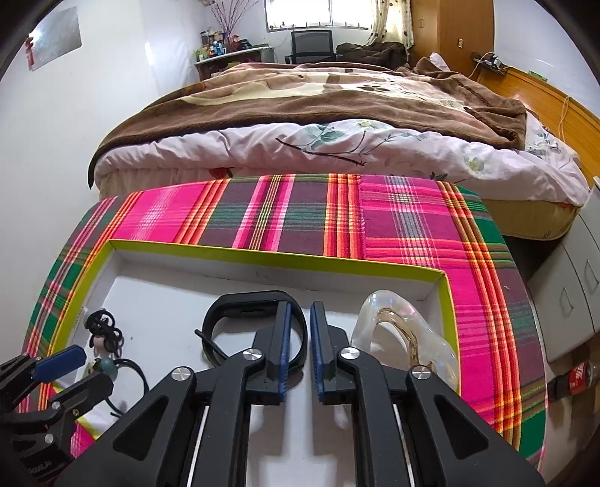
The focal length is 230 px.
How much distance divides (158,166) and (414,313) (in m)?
0.644

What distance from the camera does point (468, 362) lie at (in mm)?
110

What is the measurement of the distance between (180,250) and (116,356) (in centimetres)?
10.1

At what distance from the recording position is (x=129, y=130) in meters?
0.514

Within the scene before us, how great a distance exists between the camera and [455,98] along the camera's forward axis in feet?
2.716

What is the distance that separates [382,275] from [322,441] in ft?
0.339

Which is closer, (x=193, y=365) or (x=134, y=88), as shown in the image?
(x=193, y=365)

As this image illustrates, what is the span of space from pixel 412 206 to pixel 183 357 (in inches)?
9.13

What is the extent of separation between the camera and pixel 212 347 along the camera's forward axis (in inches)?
4.59

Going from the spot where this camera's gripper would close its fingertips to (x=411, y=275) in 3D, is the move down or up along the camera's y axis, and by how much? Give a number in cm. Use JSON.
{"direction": "up", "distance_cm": 2.2}

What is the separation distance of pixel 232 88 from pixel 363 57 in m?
1.610

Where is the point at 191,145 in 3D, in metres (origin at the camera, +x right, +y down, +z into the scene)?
(-0.261, -0.259, 0.481)

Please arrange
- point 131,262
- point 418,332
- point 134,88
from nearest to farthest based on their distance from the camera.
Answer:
point 418,332
point 131,262
point 134,88

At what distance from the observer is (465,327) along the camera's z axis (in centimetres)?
12.5

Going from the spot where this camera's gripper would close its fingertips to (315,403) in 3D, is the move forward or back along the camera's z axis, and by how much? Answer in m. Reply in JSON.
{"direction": "back", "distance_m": 0.021}

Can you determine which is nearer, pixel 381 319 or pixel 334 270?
pixel 381 319

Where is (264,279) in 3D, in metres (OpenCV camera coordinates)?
(-0.023, 0.019, 0.152)

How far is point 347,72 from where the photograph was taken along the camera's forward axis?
3.645ft

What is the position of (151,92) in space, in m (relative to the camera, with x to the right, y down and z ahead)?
(-1.155, -1.253, 1.214)

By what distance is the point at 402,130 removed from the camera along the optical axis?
0.423m

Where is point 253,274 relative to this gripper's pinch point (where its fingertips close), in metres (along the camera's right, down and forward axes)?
(-0.031, -0.021, 0.022)

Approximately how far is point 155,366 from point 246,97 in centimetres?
83.0

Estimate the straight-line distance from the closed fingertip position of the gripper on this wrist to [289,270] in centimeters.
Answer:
2.9

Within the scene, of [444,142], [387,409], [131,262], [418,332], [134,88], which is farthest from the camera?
[134,88]

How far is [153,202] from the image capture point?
0.815 ft

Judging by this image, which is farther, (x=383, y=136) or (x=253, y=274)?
(x=383, y=136)

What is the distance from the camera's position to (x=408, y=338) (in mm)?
100
